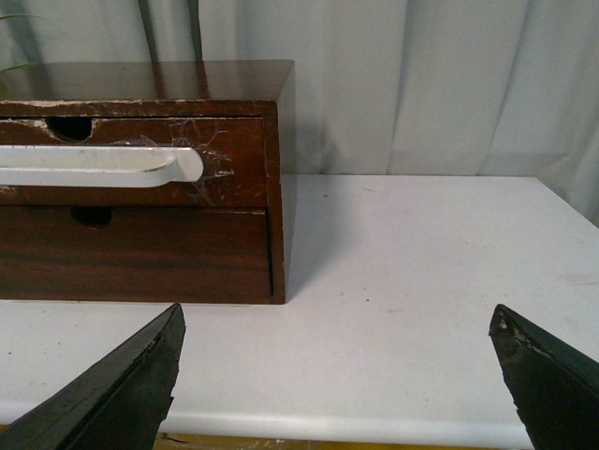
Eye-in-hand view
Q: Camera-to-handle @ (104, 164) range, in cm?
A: 30.2 cm from the camera.
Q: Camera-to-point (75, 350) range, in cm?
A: 35.3 cm from the camera.
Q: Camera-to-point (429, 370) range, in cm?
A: 32.9 cm from the camera.
